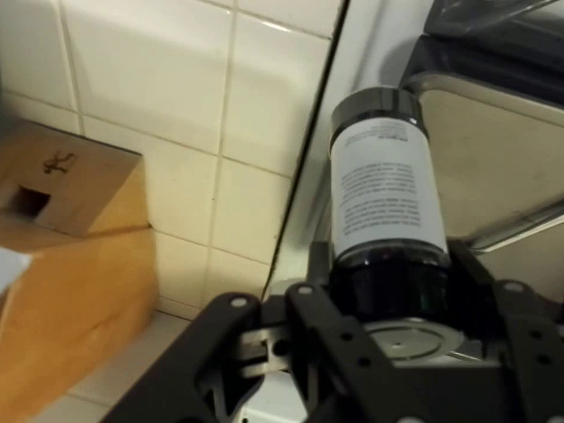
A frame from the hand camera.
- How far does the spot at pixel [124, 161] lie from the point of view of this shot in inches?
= 13.6
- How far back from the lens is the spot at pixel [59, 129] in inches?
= 14.1
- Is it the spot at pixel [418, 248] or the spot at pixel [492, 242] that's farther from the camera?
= spot at pixel [492, 242]
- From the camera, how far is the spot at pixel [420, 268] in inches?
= 5.2
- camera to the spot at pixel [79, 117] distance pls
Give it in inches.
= 13.6
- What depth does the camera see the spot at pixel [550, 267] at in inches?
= 12.2
